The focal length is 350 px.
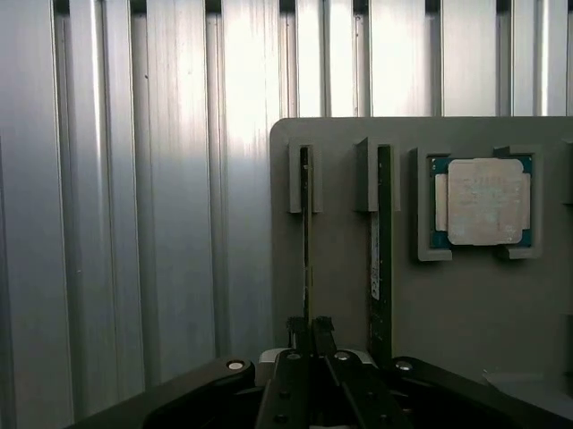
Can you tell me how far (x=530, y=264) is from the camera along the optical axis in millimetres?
188

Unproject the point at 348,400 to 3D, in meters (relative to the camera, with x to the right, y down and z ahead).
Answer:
(0.015, 0.043, 0.082)

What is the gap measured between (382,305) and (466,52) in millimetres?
145

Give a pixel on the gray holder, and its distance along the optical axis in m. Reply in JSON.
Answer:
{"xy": [340, 268], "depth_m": 0.185}

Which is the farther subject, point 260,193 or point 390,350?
point 260,193

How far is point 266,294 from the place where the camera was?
0.192m

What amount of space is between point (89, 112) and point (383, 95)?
160 mm

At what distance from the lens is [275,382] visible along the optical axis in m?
0.091

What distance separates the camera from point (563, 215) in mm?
188

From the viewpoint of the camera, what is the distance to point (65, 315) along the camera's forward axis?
0.190 meters

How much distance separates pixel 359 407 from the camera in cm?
7.8

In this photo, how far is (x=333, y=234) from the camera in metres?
0.184

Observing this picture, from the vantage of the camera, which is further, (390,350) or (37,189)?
(37,189)

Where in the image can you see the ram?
(306, 232)

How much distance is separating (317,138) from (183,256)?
96mm

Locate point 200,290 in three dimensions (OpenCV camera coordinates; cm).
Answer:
(-4.7, 3.9, 19.2)

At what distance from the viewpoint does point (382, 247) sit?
0.545 ft

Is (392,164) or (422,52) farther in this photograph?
(422,52)

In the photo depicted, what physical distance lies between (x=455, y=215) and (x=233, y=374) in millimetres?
131
